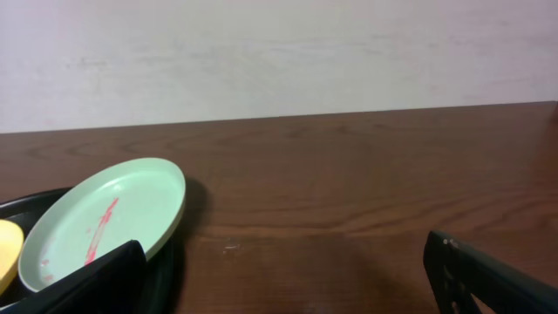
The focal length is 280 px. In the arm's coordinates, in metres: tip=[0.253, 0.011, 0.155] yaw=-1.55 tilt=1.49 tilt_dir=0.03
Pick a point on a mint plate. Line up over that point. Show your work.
Mint plate: pixel (105, 219)
Spot straight below the gripper: below the picture
Gap right in the picture ≈ -0.221 m
Gap up in the picture ≈ 0.193 m
Picture right, in the arm's axes = (cos(yaw), sin(yaw)) = (cos(-1.55), sin(-1.55)) = (0.021, -1.000)
Picture up, in the arm's axes = (-sin(yaw), cos(yaw)) = (1.000, 0.021)
Move = gap right × picture right + gap up × picture up = -0.221 × (0.021, -1.000) + 0.193 × (1.000, 0.021) = (0.188, 0.225) m
Goal = tip + move = (0.253, 0.011) + (0.188, 0.225) = (0.441, 0.236) m
Length of the move = √(0.188² + 0.225²) = 0.293 m
Lined up before moving (within 0.02 m)? 0.293 ≥ 0.02, so no
